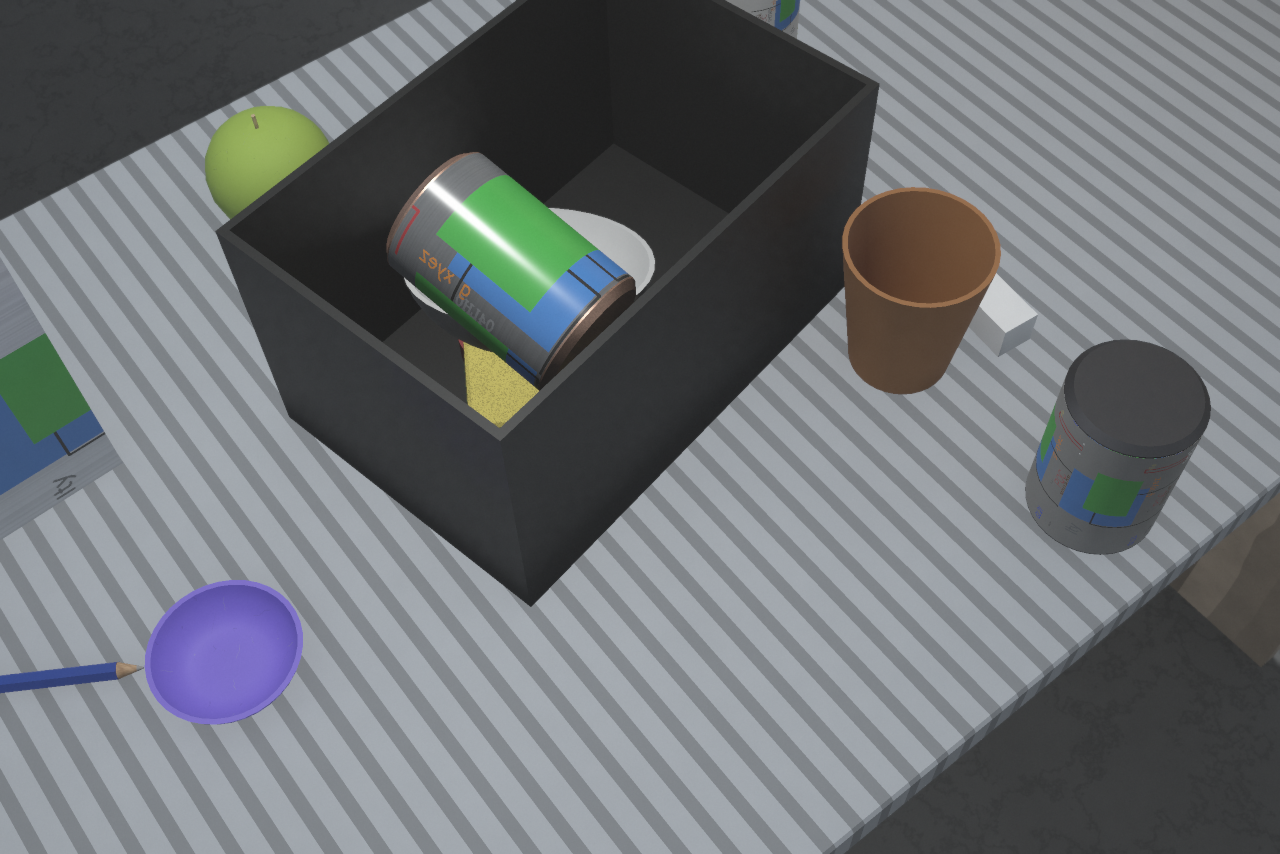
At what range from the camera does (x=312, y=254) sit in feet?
2.650

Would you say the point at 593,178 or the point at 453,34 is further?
the point at 453,34

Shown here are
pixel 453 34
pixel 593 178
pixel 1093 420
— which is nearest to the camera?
pixel 1093 420

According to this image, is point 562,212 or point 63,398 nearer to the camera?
point 63,398

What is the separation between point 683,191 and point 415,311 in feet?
0.650

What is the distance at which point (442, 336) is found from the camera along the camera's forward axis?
91.3 cm

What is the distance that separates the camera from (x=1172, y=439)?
733 mm

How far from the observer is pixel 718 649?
79.4cm

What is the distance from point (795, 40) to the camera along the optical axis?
0.812m

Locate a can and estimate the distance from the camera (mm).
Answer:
(506,267), 704 mm

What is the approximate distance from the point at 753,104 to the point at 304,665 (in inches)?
16.33

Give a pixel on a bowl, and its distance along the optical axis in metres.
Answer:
[224,652], 0.795 metres

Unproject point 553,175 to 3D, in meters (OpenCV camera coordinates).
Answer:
(-0.057, -0.166, 0.962)

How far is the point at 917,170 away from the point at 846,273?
0.198 meters

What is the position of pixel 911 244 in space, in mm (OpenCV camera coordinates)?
(162, -109, 870)

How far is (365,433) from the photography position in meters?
0.802

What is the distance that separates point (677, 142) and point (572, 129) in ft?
0.226

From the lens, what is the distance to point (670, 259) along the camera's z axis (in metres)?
0.943

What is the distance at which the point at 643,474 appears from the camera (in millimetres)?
835
